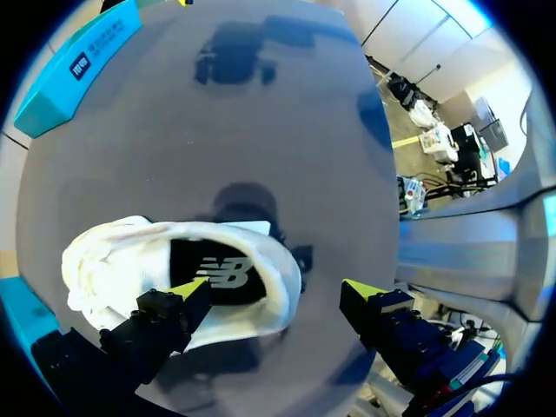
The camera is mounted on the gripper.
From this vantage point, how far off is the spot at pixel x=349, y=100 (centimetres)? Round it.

~26 centimetres.

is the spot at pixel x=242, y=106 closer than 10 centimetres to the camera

No.

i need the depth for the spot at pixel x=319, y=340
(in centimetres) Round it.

~20 centimetres.

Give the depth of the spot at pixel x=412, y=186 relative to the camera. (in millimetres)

~767 millimetres.

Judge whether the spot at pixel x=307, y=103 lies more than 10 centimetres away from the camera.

Yes.

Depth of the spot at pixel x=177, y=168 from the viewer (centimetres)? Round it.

~19 centimetres.

